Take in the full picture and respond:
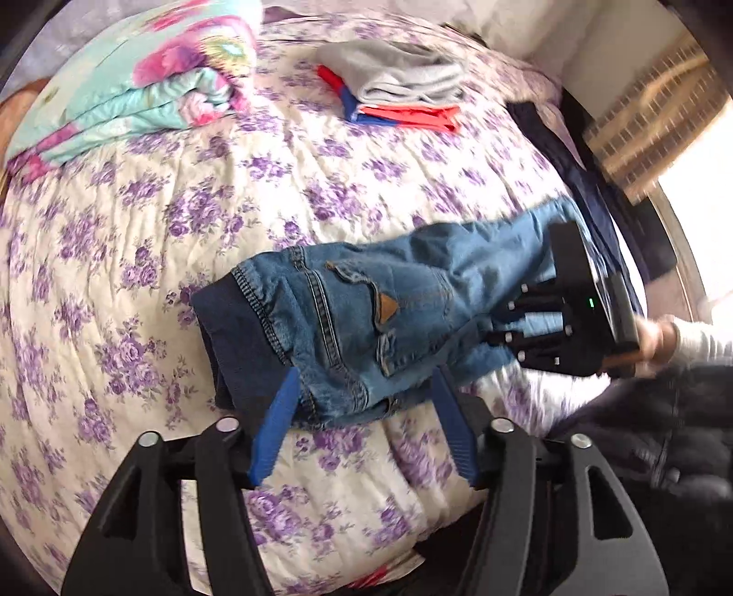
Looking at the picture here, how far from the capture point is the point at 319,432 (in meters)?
0.206

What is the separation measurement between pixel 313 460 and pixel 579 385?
15.55 inches

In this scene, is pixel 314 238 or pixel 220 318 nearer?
pixel 220 318

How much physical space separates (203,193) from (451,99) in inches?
16.81

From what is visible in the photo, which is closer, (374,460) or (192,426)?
(192,426)

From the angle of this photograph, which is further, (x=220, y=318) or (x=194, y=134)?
(x=194, y=134)

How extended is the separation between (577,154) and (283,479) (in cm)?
114.4

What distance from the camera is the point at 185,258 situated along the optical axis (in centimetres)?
22.1

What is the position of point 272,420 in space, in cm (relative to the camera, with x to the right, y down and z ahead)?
(-3.1, 4.0, 8.6)

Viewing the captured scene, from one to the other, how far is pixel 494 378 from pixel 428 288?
0.439ft

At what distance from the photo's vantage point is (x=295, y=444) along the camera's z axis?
0.197m

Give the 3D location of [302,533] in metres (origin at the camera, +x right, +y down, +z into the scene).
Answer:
(-0.051, 0.190, 0.168)

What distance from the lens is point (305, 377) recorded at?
0.185 m

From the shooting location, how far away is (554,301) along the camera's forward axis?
0.233 metres

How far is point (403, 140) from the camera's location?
0.382 m

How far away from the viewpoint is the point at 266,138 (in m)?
0.295

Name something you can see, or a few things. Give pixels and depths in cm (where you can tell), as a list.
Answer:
- floral bedspread (183, 206): 23.5 cm
- dark garment (577, 170): 59.8 cm
- folded floral quilt (138, 87)

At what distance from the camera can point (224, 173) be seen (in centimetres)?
25.7
